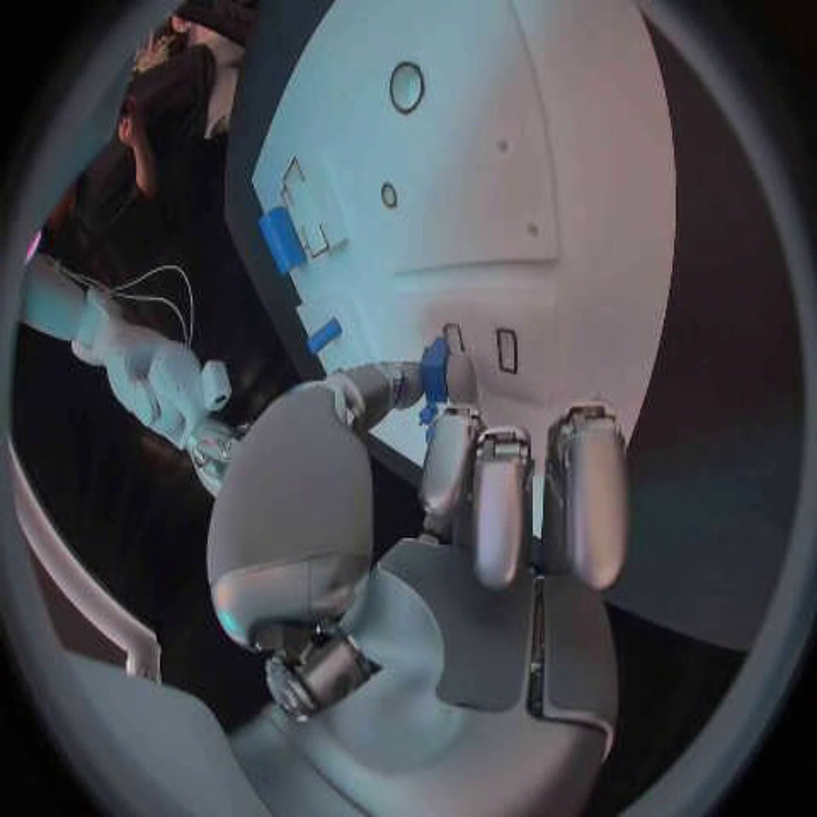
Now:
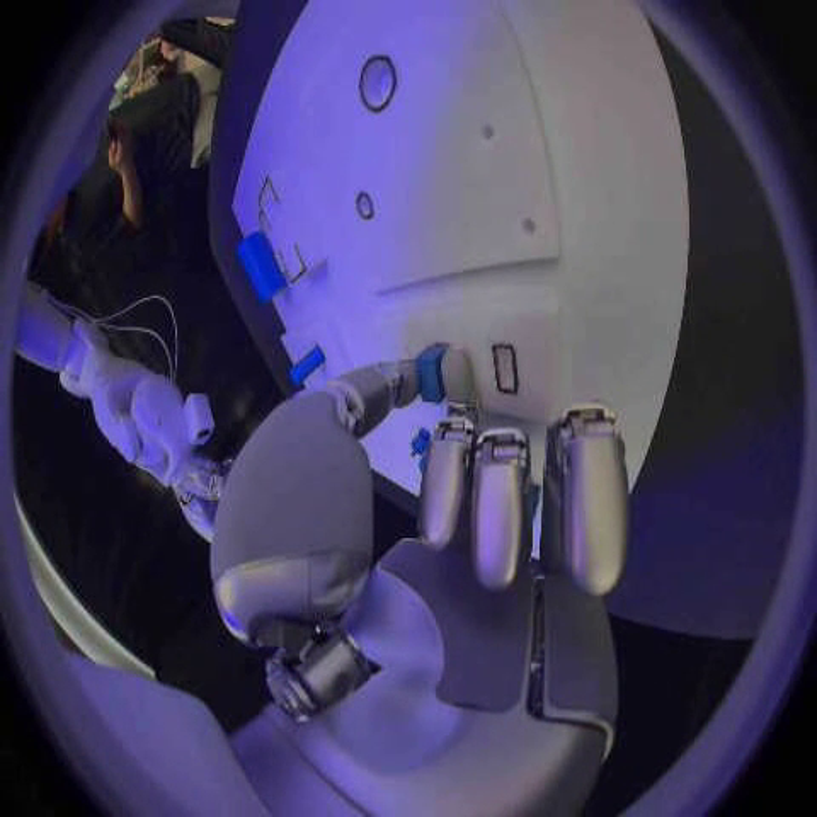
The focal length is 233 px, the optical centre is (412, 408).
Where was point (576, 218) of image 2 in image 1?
[575, 227]
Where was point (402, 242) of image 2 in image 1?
[421, 232]
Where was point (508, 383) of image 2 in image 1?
[509, 364]
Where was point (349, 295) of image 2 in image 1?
[369, 274]
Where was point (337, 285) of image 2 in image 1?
[358, 263]
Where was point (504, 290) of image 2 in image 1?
[510, 283]
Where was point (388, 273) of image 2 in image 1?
[407, 258]
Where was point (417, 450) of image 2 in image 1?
[425, 420]
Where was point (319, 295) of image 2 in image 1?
[338, 271]
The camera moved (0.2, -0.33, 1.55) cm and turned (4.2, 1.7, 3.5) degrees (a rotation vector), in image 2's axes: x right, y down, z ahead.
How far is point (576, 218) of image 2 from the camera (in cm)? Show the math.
In image 1: (575, 227)
Lens distortion: too large to triangulate
Estimated depth ~ 5.9 cm
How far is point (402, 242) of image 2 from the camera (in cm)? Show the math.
In image 1: (421, 232)
Lens distortion: too large to triangulate
Estimated depth ~ 10.4 cm
